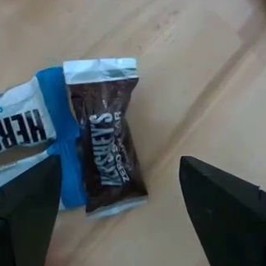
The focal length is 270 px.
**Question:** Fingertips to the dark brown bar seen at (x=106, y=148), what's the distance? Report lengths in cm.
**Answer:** About 1.1 centimeters.

